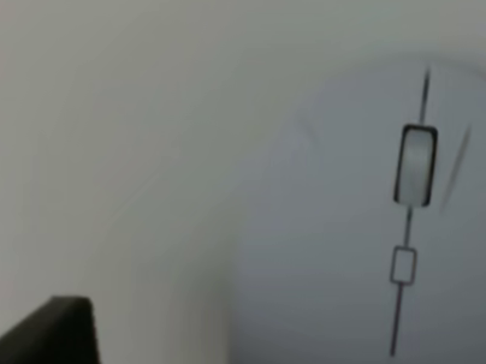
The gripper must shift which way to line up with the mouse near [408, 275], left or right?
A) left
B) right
B) right
